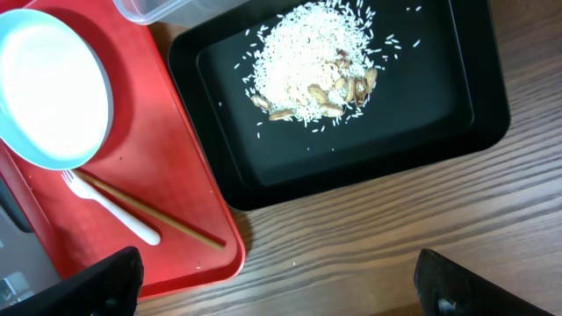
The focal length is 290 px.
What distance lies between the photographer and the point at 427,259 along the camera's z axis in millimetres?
88

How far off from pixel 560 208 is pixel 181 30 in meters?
0.42

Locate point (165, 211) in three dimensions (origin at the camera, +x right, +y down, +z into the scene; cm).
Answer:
(-14.5, 7.1, 36.6)

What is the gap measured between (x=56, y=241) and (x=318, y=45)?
454 mm

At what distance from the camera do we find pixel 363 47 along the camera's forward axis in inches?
10.57

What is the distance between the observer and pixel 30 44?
33.8cm

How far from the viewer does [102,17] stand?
31.4 centimetres

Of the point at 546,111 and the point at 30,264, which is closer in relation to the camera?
the point at 546,111

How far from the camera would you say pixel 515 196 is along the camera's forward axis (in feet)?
0.93

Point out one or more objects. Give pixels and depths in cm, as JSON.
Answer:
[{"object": "black tray", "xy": [439, 115], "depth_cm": 27.4}]

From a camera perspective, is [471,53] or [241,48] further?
[241,48]

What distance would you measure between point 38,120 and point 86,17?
15.3 centimetres

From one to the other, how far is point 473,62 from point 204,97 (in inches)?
10.26

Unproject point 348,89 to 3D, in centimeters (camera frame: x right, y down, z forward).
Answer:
(6.8, -6.6, 27.8)

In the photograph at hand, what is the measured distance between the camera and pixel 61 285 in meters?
0.07

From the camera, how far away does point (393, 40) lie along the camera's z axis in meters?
0.26

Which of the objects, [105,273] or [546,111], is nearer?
[105,273]

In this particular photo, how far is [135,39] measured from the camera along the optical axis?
0.31 meters
